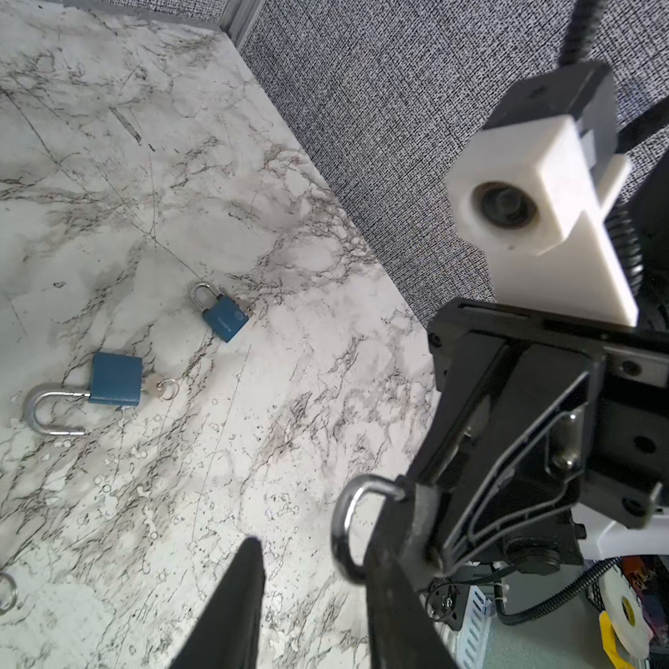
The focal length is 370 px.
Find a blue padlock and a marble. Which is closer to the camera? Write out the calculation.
Blue padlock: pixel (224, 316), depth ≈ 37.3 cm
Marble: pixel (23, 165), depth ≈ 32.0 cm
Depths: 32.0 < 37.3
Closer: marble
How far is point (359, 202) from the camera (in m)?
0.682
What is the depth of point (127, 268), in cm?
34.3
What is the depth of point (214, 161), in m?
0.473
